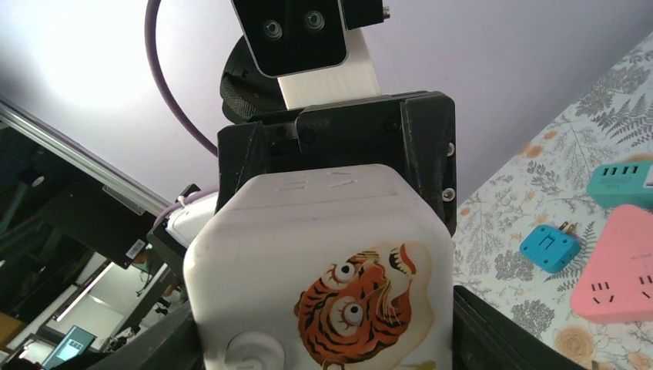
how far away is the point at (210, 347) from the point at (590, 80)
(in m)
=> 0.817
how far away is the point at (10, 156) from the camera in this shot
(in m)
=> 2.407
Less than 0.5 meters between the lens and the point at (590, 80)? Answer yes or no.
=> no
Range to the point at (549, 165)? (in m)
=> 0.558
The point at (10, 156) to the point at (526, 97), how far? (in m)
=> 3.245
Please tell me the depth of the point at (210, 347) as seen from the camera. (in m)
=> 0.072
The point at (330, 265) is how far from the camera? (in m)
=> 0.066
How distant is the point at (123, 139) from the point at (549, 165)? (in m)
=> 0.821
